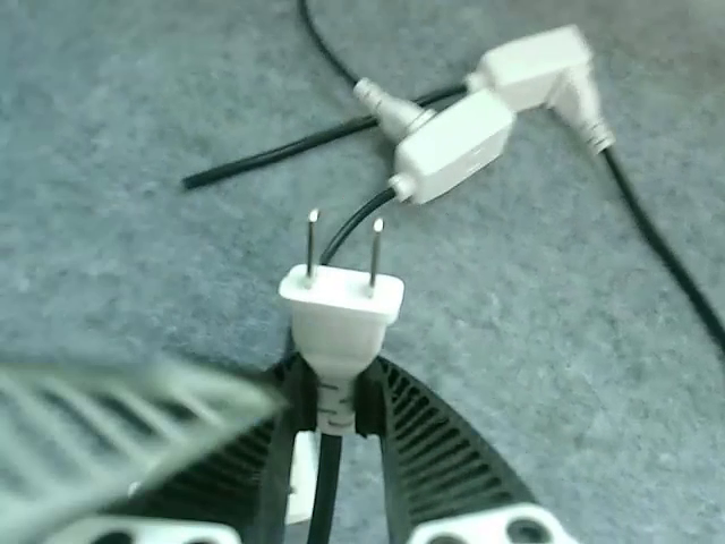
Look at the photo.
Query: Report the depth value at the carpet at pixel x=137, y=261. [centimetres] Format: JSON
Result: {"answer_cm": 19.3}
Query: what is distance of the point at x=520, y=278 to the camera
[centimetres] Format: JSON
Result: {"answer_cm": 20.5}
Query: I want to know how far the plug at pixel x=341, y=312 is from the camera. [centimetres] Format: JSON
Result: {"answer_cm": 9.9}
Query: What distance separates the point at x=656, y=33 from the camera? [centimetres] Format: JSON
Result: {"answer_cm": 27.5}
Query: Need to know how much deeper the point at x=530, y=79 is than the point at x=463, y=452. [centimetres] Format: JSON
Result: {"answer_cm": 12.9}
